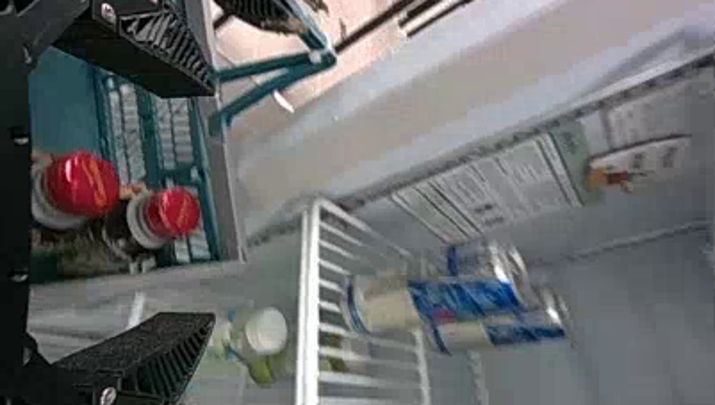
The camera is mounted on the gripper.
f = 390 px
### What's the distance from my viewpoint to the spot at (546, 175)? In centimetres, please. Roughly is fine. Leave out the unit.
33

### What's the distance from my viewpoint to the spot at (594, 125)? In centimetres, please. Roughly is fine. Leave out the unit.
28

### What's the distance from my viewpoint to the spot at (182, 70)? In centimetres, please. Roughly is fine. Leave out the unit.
15

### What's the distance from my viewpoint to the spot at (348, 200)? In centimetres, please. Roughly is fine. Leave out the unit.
36

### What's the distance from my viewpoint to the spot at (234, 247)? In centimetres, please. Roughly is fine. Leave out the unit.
32

